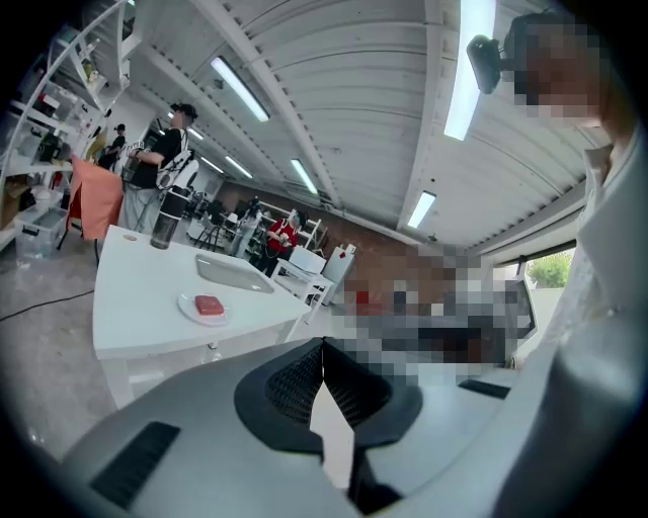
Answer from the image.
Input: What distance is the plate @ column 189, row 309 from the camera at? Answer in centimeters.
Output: 28.9
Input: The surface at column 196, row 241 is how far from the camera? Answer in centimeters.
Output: 282.0
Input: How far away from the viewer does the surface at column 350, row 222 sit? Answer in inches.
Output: 177.3
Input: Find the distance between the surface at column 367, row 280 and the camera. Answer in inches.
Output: 158.1
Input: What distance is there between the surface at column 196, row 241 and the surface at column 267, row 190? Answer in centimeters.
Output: 322.5
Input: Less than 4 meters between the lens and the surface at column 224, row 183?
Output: No.
